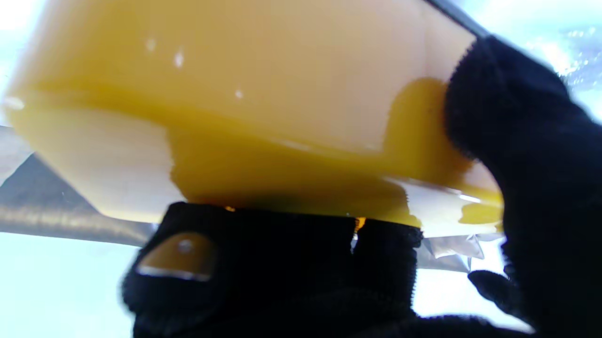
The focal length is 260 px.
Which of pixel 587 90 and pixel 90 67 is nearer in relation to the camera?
pixel 90 67

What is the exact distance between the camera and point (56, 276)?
39.9cm

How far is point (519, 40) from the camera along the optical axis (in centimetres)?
16.9

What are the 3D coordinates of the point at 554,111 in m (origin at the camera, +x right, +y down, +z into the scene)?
(0.057, -0.013, 0.056)

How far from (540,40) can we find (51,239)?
0.65 meters

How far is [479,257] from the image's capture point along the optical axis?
2.436 ft

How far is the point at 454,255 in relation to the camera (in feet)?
2.37

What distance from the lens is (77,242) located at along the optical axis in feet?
1.38

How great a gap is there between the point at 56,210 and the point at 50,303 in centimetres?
14.6

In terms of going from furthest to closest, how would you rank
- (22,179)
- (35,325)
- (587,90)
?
(22,179) > (35,325) > (587,90)

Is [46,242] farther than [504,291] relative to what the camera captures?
Yes

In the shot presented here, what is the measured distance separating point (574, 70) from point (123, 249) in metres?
0.61

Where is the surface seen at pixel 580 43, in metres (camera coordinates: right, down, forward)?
(0.188, -0.085, 0.167)

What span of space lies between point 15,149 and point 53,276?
227mm

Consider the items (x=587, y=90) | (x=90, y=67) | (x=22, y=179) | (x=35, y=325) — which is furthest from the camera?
(x=22, y=179)

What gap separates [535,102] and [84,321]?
0.57 metres

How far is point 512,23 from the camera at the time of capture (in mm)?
158

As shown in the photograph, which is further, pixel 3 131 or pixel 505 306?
pixel 3 131

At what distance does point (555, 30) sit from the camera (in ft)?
0.52

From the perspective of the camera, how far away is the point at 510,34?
0.541 ft

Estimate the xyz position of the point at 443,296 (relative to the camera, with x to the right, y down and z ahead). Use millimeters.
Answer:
(374, 331, 666)

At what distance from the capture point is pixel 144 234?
1.506ft

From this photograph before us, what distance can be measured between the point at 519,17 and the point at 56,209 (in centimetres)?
62.7
